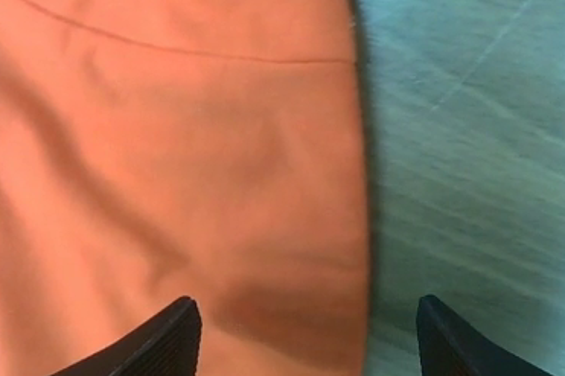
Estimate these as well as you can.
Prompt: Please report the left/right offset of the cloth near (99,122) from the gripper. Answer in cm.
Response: left 5.5 cm

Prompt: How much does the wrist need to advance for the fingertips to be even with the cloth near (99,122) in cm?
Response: 4.5 cm

